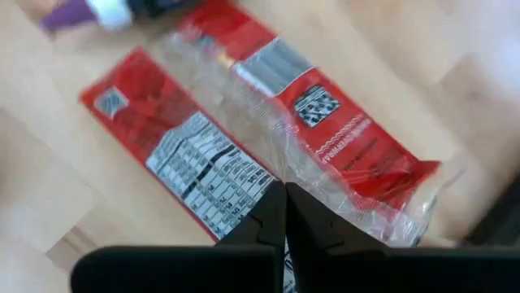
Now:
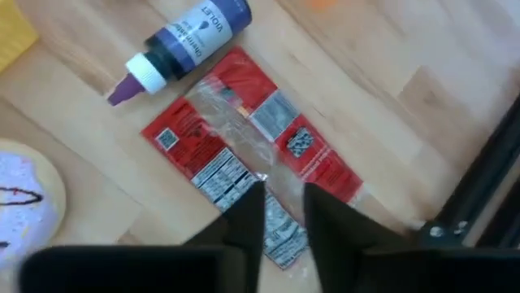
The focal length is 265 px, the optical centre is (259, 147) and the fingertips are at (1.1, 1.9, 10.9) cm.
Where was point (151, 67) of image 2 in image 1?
out of view
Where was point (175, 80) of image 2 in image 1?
[148, 18]
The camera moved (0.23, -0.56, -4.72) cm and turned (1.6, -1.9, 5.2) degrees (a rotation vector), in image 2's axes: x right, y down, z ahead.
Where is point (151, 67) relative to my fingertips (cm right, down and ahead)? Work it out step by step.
Match in image 1: out of view, so can't triangulate
Depth by eye ≈ 18.1 cm
Right of the camera = (x - centre x) × depth / focal length = (151 - 259) × 18.1 / 265 = -7.4 cm
Down from the camera = (y - centre y) × depth / focal length = (67 - 147) × 18.1 / 265 = -5.5 cm
From the fingertips = (right, down, depth) - fingertips = (-7.4, -5.5, 18.1) - (1.1, 1.9, 10.9) = (-8.5, -7.4, 7.2) cm
Is that point where the fingertips would close? no
